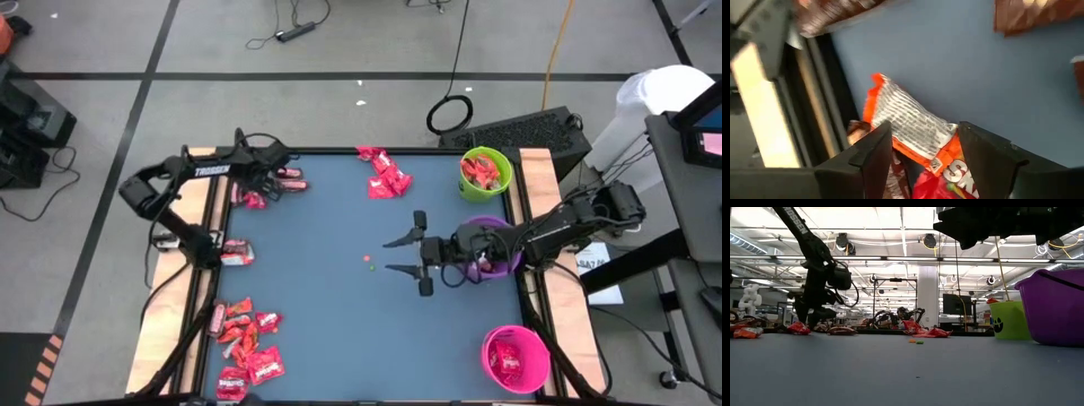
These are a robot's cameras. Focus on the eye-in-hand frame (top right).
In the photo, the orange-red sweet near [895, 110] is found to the left of the gripper.
